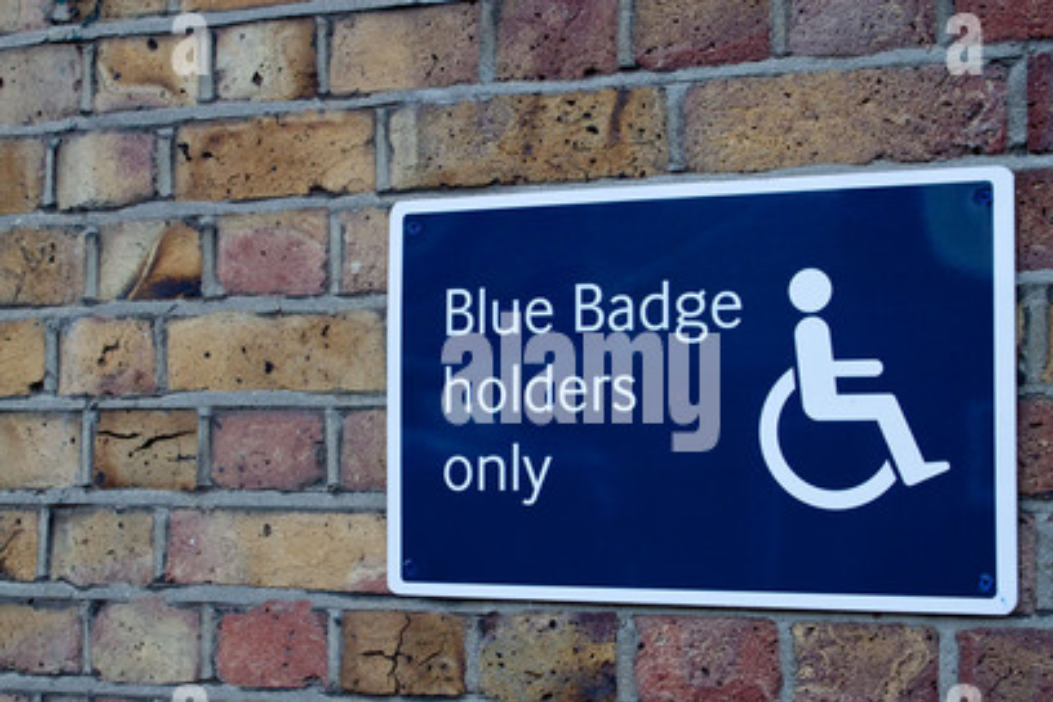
Compute the depth of the surface at (953, 455) in camera coordinates.
The surface at (953, 455) is at a depth of 119 cm.
Compute the depth of the surface at (261, 259) in camera coordinates.
The surface at (261, 259) is at a depth of 132 cm.
Compute the depth of the metal sign panel in camera coordinates.
The metal sign panel is at a depth of 123 cm.
Compute the depth of the surface at (664, 285) in camera coordinates.
The surface at (664, 285) is at a depth of 124 cm.
Compute the depth of the surface at (914, 83) in camera coordinates.
The surface at (914, 83) is at a depth of 122 cm.
